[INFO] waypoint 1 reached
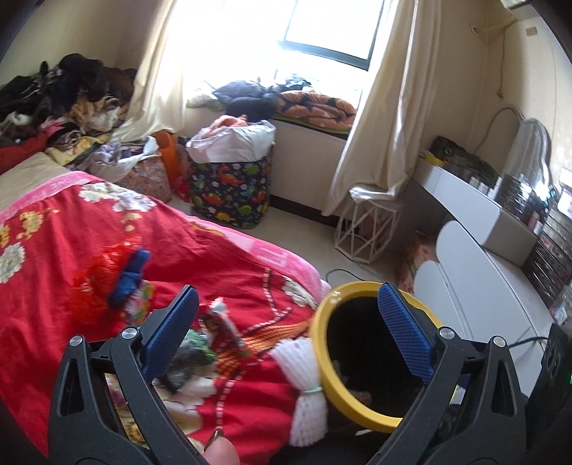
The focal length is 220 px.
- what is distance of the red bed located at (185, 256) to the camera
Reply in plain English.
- Approximately 32.0 centimeters.
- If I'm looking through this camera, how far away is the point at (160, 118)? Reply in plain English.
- Its depth is about 130.3 centimeters.
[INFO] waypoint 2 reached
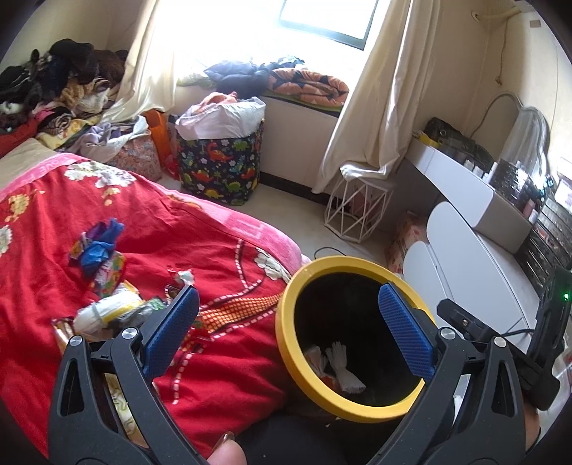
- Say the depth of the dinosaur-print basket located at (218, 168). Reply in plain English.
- About 112.8 centimeters from the camera.
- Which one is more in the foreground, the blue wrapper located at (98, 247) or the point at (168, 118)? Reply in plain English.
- The closer one is the blue wrapper located at (98, 247).
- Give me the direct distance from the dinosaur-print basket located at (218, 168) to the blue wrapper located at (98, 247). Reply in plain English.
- About 99.2 centimeters apart.
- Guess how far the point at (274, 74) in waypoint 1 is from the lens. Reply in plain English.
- Roughly 176.6 centimeters.
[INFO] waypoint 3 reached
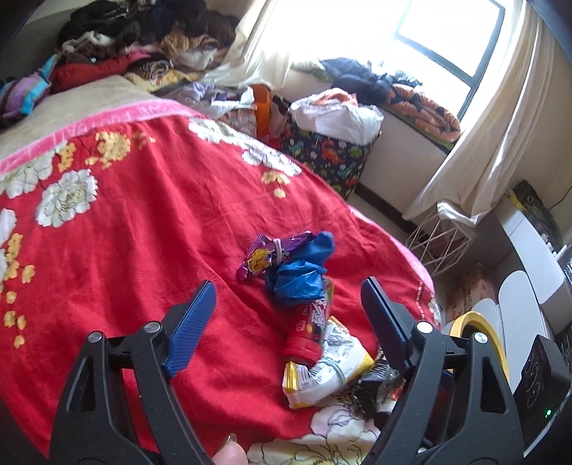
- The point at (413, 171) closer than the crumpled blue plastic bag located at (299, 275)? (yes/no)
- no
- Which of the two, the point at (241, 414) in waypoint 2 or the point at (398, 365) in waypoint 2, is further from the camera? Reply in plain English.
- The point at (398, 365) in waypoint 2, it's more distant.
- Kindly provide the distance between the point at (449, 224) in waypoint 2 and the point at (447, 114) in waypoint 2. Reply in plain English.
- Looks like 100.2 centimeters.
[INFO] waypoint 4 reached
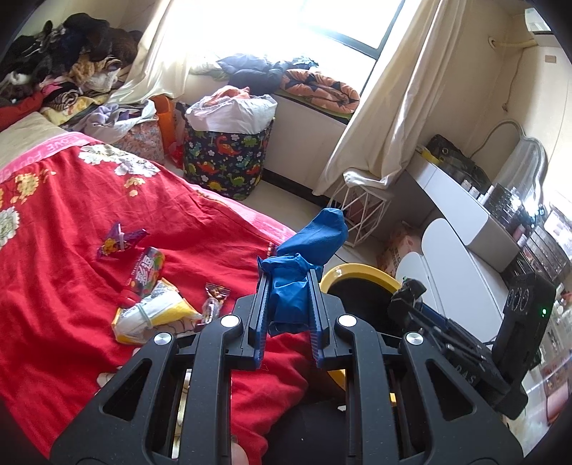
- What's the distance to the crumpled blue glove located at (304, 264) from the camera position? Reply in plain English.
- Estimated at 11.8 centimeters.
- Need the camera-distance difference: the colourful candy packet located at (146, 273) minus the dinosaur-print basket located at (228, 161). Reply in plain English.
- Looks like -90.9 centimeters.
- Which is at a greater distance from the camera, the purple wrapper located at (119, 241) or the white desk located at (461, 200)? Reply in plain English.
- The white desk, it's more distant.
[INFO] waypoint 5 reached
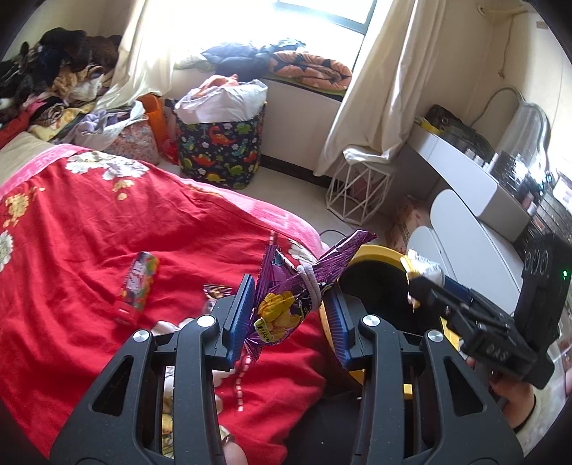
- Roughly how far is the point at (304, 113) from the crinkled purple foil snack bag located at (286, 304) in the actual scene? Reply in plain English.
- approx 141.8 centimeters
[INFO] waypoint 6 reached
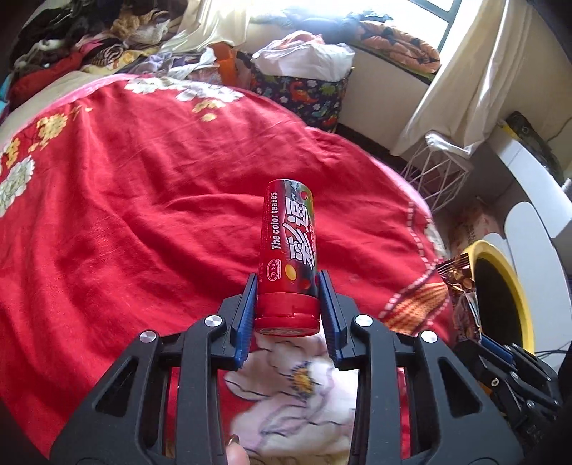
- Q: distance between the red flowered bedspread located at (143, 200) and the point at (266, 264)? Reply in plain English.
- Best guess: 12.0 centimeters.
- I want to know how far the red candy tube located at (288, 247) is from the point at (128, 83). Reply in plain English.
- Roughly 46.4 centimeters in a straight line.
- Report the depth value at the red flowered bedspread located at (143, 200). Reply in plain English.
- I'd say 15.0 centimeters.
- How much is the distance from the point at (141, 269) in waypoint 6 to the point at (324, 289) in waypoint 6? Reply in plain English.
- About 11.1 centimeters.
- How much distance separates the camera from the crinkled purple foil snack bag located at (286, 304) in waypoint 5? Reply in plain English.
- About 9.2 centimeters.
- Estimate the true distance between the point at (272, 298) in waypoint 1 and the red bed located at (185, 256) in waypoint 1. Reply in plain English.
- Around 15.2 centimeters, point to point.
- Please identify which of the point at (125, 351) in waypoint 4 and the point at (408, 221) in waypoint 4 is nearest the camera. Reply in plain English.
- That's the point at (125, 351) in waypoint 4.
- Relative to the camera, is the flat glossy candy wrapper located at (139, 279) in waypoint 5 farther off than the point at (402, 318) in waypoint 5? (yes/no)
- no
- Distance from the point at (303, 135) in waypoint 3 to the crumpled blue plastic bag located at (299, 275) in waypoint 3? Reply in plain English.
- 101.4 centimeters
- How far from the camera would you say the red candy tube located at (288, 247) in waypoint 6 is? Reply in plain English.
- I'd say 11.0 centimeters.
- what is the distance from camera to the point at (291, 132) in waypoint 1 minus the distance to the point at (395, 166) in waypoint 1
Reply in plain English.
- About 27.5 centimeters.
